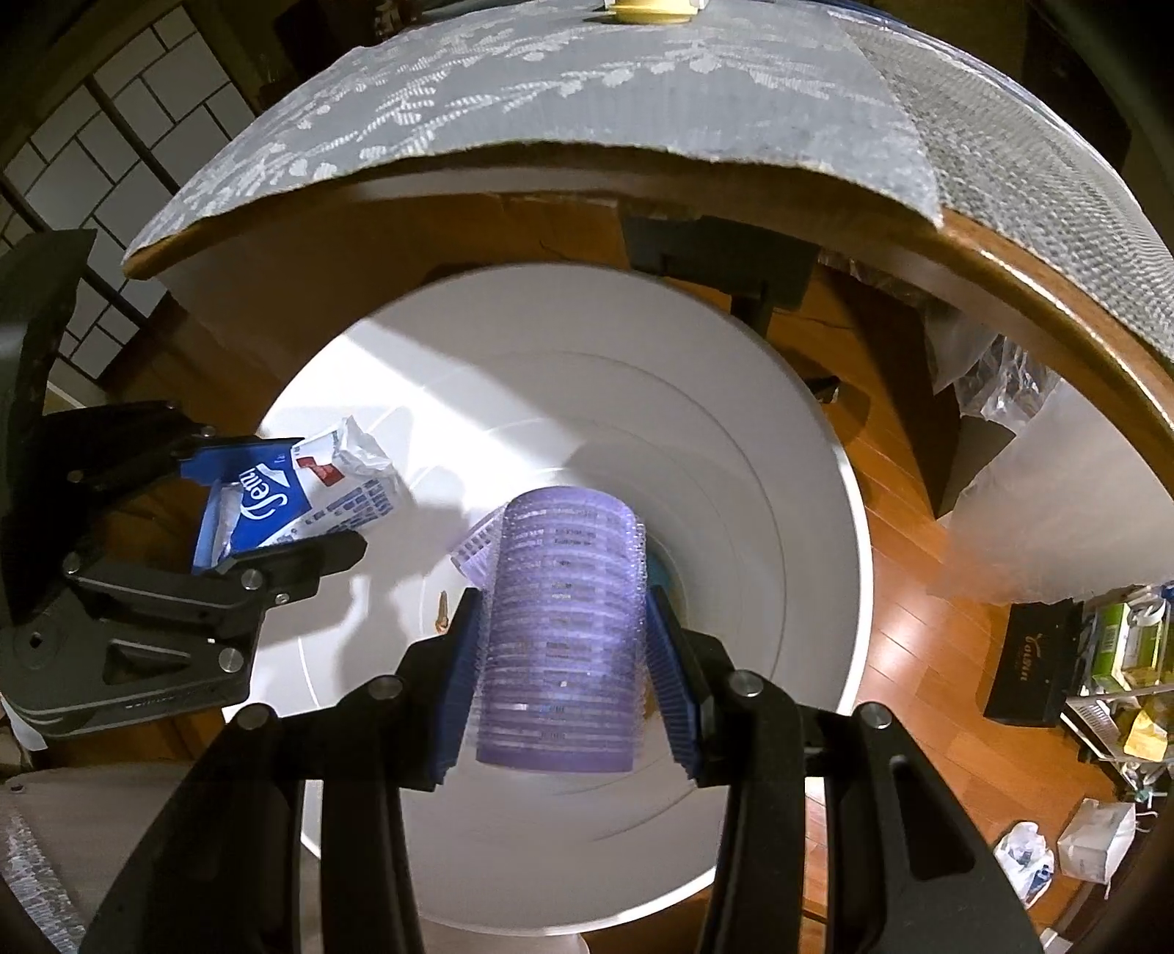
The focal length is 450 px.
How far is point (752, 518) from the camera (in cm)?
19.1
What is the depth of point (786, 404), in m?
0.14
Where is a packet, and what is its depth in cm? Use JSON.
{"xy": [293, 498], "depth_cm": 13.4}
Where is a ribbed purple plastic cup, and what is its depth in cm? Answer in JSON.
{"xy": [560, 632], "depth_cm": 9.6}
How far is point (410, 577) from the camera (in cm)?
30.0
